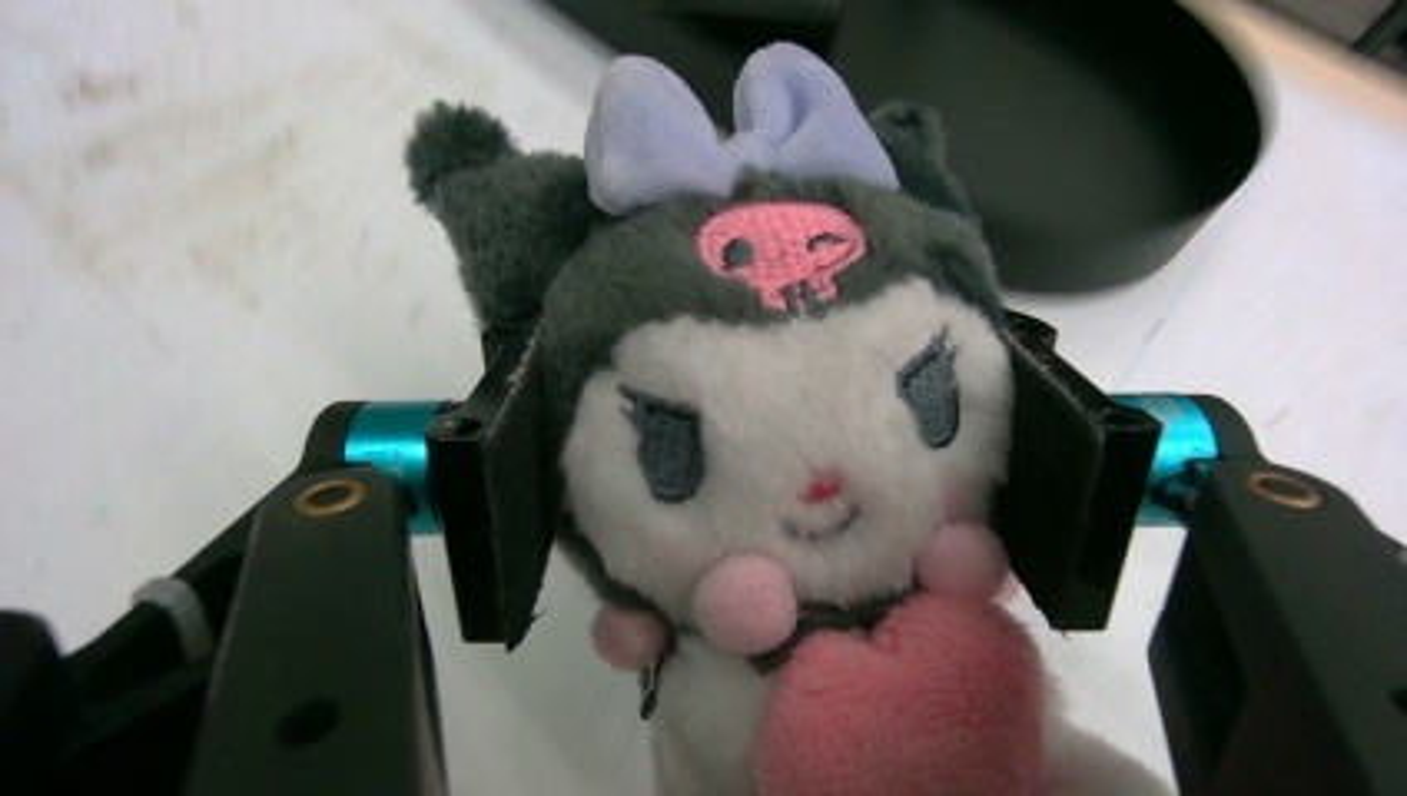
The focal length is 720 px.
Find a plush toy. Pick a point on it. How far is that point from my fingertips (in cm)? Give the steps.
Where the fingertips would meet: pixel (759, 439), depth ≈ 11.2 cm
Plush toy: pixel (744, 273), depth ≈ 8.7 cm
Forward = object depth − fingertip depth = 8.7 − 11.2 = -2.5 cm
Right of the fingertips ≈ -0.4 cm
Down from the fingertips ≈ -2.1 cm
Total distance = √(forward² + right² + down²) = √((-2.5)² + (-0.4)² + (-2.1)²) = 3.3 cm
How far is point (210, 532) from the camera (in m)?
0.160
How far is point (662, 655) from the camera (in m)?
0.091
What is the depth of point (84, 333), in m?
0.181
